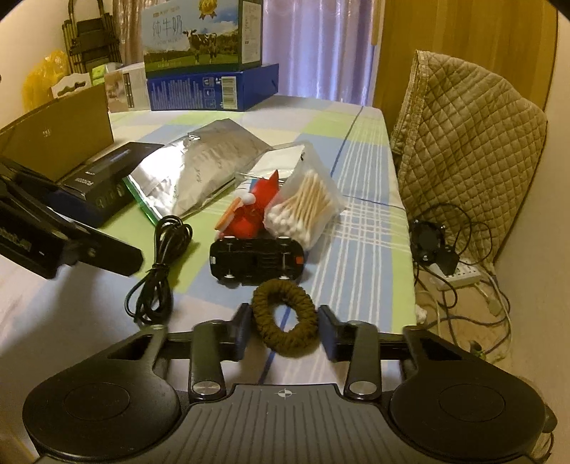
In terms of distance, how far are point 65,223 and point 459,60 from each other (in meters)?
0.733

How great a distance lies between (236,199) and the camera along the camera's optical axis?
0.202m

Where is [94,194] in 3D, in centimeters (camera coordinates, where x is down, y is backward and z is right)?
(-5.4, -22.1, -19.7)

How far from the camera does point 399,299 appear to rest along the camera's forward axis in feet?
0.608

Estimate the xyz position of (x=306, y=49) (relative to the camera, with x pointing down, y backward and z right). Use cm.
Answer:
(-108.0, -117.2, 12.1)

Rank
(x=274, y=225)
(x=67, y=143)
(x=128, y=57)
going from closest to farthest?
(x=274, y=225), (x=67, y=143), (x=128, y=57)

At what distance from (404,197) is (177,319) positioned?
62.5 centimetres

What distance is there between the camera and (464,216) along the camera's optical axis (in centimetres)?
61.1

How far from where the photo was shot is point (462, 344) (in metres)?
0.468

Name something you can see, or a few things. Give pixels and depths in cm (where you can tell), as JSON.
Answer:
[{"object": "brown braided fabric hair tie", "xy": [284, 318]}, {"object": "upturned black toy car", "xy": [257, 262], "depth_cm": 18.6}, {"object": "checked tablecloth", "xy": [363, 228], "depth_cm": 24.6}]

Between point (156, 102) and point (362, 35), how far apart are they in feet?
3.650

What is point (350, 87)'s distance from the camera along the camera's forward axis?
1.224 m

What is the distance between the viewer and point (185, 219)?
24.9 centimetres

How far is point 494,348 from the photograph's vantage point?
1.477 ft

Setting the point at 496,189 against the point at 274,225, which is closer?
the point at 274,225

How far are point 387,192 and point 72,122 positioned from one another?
50.7 centimetres

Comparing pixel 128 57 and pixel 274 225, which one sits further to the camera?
pixel 128 57

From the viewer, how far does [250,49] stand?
1.533 ft
